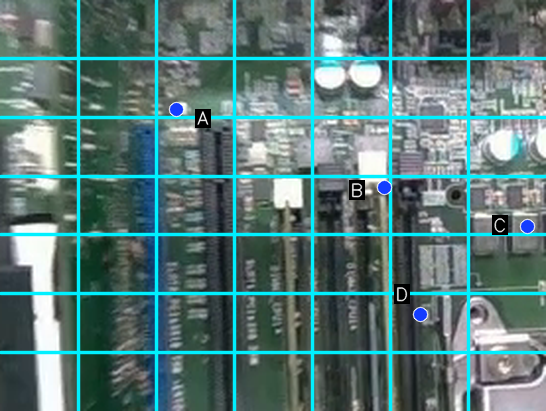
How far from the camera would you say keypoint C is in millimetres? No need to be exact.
about 204 mm

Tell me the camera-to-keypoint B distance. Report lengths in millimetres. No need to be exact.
about 203 mm

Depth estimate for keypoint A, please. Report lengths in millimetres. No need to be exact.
about 213 mm

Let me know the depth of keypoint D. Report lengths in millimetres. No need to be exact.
about 207 mm

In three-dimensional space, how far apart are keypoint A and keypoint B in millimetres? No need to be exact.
about 60 mm

